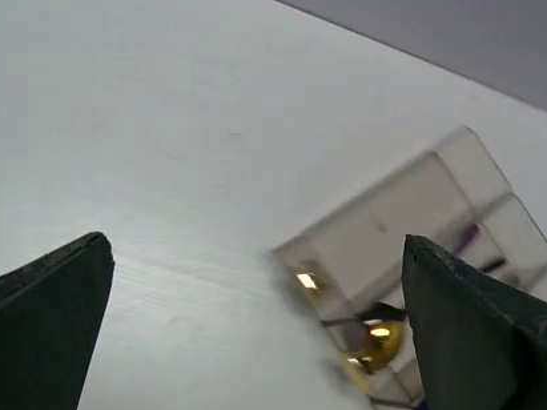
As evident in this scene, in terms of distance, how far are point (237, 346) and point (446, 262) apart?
34.0cm

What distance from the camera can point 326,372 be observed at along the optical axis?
17.81 inches

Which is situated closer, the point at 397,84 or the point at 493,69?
the point at 397,84

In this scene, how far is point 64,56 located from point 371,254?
331mm

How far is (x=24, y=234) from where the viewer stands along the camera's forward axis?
0.403 m

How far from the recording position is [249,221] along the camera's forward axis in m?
0.467

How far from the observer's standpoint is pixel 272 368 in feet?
1.439

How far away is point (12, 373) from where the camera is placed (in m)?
0.095

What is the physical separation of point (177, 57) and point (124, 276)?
0.686 ft

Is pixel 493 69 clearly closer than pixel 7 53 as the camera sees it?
No

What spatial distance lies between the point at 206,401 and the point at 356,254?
0.607 feet

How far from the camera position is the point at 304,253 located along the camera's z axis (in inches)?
18.69

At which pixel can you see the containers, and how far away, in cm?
[387,218], 51.4 cm

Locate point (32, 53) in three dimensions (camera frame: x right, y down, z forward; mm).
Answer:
(-207, -130, 443)

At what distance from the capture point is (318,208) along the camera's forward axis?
49.3cm

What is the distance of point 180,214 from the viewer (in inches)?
17.62

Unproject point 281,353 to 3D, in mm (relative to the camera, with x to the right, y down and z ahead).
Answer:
(7, 125, 444)

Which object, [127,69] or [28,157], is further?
[127,69]
